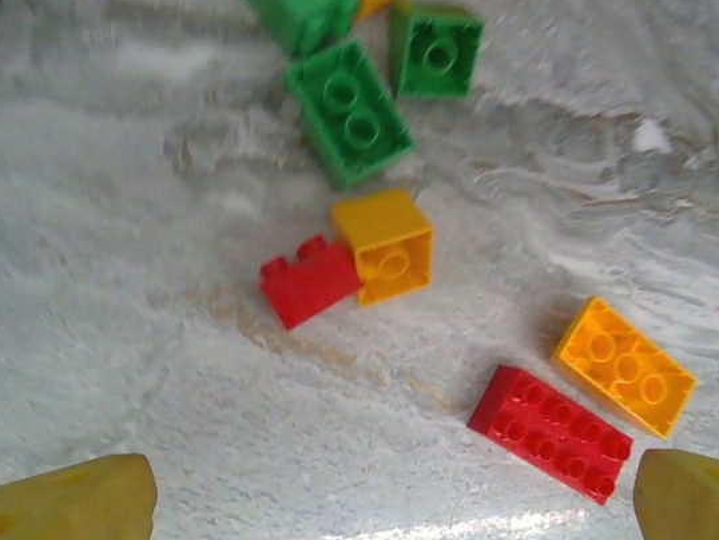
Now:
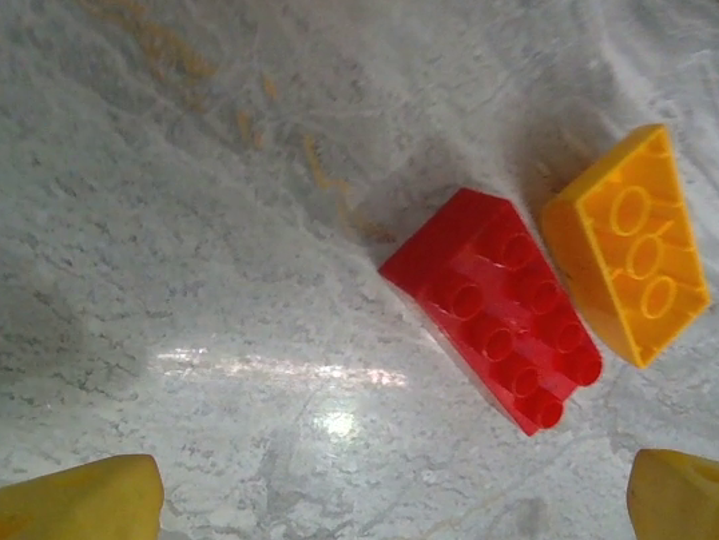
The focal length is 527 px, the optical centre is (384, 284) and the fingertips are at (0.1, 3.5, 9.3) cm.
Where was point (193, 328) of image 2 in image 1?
[378, 486]
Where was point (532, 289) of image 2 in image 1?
[554, 411]
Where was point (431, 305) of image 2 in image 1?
[497, 438]
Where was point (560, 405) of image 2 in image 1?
[610, 478]
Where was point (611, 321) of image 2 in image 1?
[625, 413]
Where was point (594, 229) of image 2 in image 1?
[579, 366]
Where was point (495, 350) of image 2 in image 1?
[546, 454]
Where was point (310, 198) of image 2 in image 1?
[417, 400]
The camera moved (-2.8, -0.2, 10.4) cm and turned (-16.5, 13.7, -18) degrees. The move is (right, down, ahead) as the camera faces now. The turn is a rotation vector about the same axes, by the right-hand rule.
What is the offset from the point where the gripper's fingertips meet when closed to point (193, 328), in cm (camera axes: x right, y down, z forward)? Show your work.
In image 1: (378, 486)
Lens distortion: small, but the parallax is too slight for a reliable depth
Depth by eye ~ 11.5 cm
Right of the camera = (x - centre x) * depth / focal length = (193 - 384) * 11.5 / 527 = -4.2 cm
Down from the camera = (y - centre y) * depth / focal length = (328 - 284) * 11.5 / 527 = 1.0 cm
From the fingertips = (right, down, depth) - fingertips = (-4.2, 1.0, 11.5) - (0.1, 3.5, 9.3) = (-4.3, -2.5, 2.2) cm
Between the fingers? no
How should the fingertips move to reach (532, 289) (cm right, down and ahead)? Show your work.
In image 1: (554, 411)
Lens distortion: small
Without the rotation = (554, 411) rotated by (16.5, -13.7, 18) degrees = (400, 280)
Disparity in x = 400 - 532 = -132 px
Pixels from centre = 400 - 384 = 16 px
Depth = (focal length * move right - pixels from centre * move ahead) / disparity = (527 * (-2.8) - 16 * 10.4) / (-132) = (-1475.6 - 166.4) / (-132) = -1642 / (-132) = 12.4 cm
Right of the camera = (x - centre x) * depth / focal length = (532 - 384) * 12.4 / 527 = 3.5 cm
Down from the camera = (y - centre y) * depth / focal length = (289 - 284) * 12.4 / 527 = 0.1 cm
From the fingertips = (right, down, depth) - fingertips = (3.5, 0.1, 12.4) - (0.1, 3.5, 9.3) = (3.4, -3.4, 3.1) cm
Between the fingers? no
